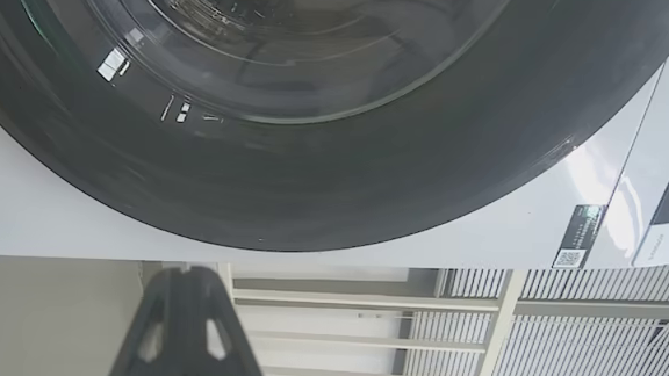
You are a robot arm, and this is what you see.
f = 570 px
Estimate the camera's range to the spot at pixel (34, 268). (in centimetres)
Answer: Roughly 83 centimetres.
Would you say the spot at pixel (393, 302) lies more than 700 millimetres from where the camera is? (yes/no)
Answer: Yes.
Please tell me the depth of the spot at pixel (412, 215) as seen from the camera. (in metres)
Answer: Roughly 0.40 metres.
